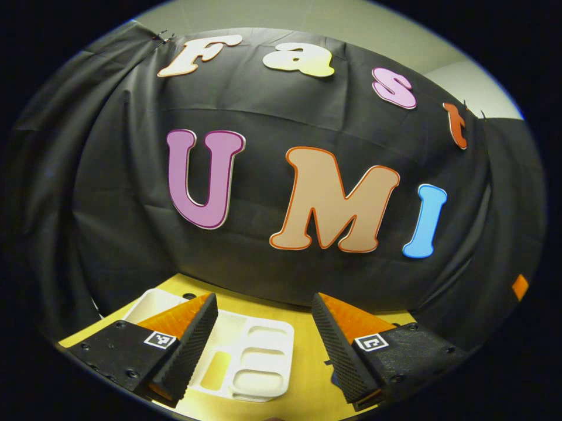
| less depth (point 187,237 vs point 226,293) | Point 187,237 |
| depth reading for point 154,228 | 57.2 cm |
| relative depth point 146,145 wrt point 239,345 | 20.0 cm |
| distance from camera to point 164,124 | 43.7 cm |
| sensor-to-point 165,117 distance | 43.2 cm |
